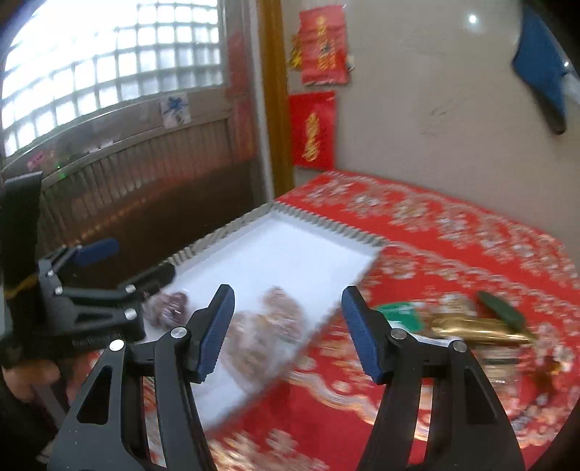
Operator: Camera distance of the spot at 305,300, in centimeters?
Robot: Roughly 26.2 centimeters from the viewpoint.
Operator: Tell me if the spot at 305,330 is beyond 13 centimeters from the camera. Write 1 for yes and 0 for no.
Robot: 1
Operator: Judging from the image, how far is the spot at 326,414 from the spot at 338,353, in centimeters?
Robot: approx 6.7 centimeters
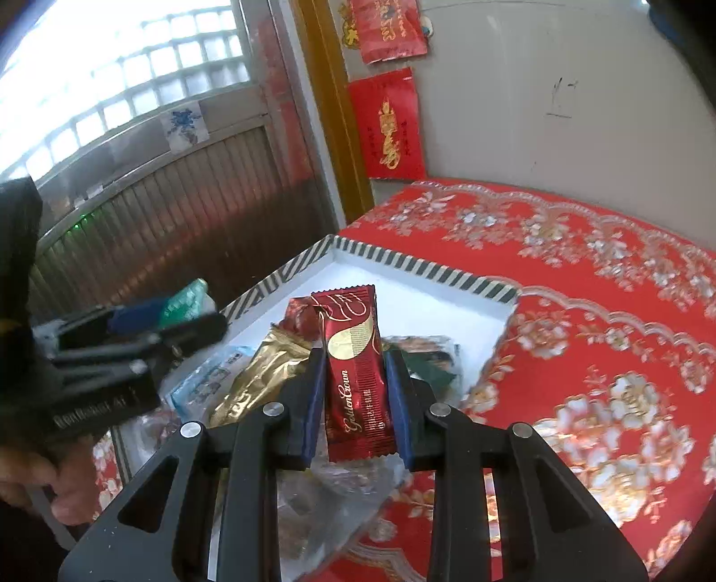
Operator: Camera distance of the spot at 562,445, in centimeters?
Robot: Roughly 12.1 centimeters from the viewpoint.
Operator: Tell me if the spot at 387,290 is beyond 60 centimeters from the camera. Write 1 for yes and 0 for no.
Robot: 0
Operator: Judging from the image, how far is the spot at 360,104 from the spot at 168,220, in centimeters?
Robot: approx 48.5 centimeters
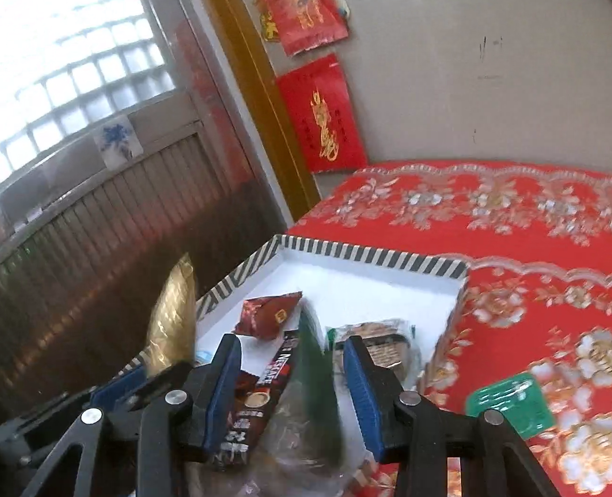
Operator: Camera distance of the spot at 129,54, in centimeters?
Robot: Roughly 39.1 centimeters from the viewpoint.
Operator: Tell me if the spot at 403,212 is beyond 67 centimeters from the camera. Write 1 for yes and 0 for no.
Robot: 0
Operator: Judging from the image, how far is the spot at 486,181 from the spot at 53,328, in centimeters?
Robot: approx 73.3 centimeters
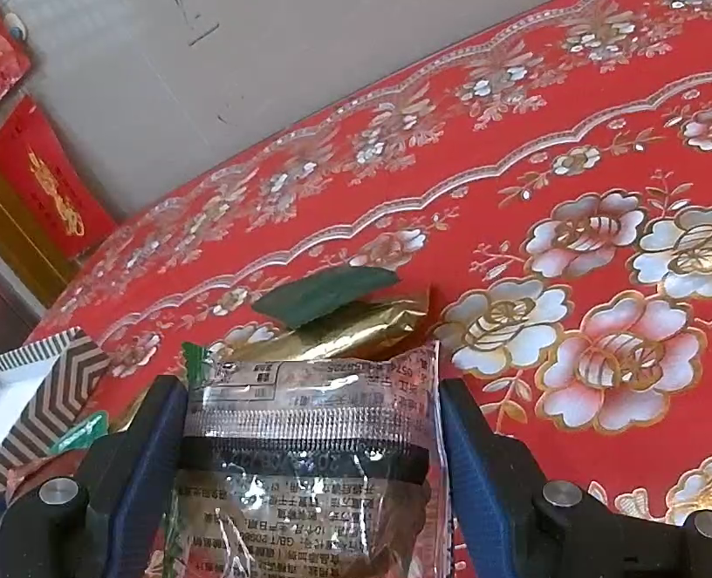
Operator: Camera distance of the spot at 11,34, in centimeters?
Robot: Roughly 59.2 centimeters from the viewpoint.
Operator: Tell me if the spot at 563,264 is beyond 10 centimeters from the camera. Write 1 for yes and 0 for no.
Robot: 1
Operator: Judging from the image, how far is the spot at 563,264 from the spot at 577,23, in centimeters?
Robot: approx 32.0 centimeters
